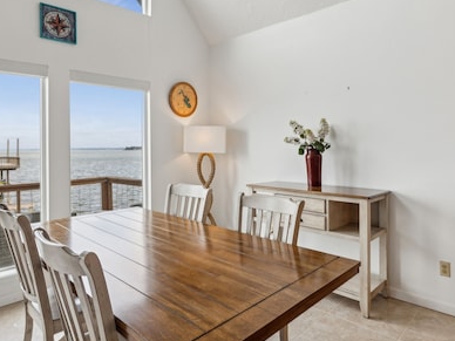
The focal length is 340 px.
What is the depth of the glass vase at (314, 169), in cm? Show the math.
Endpoints: (313, 148), (313, 190)
Actual size ≈ 36.5 cm
Apparent size = 190 - 148 = 42 px
Depth = focal length × actual size / apparent size = 340 × 36.5 / 42 = 295.5 cm
